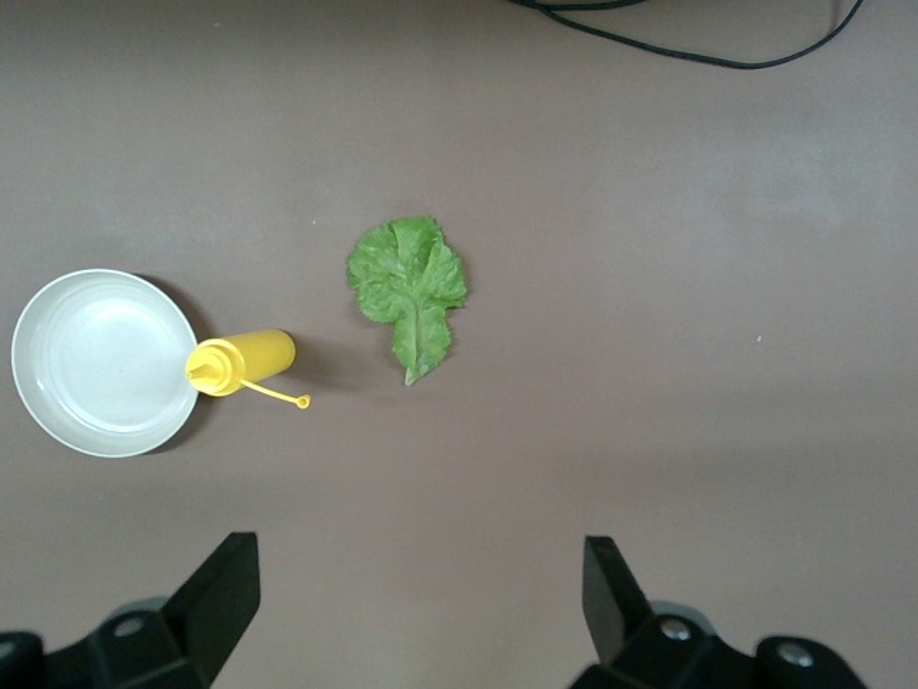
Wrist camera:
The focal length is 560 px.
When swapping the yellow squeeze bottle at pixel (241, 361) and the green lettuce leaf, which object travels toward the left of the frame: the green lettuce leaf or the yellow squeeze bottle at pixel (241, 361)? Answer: the green lettuce leaf
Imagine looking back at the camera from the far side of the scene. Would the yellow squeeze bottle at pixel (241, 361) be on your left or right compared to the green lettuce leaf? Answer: right
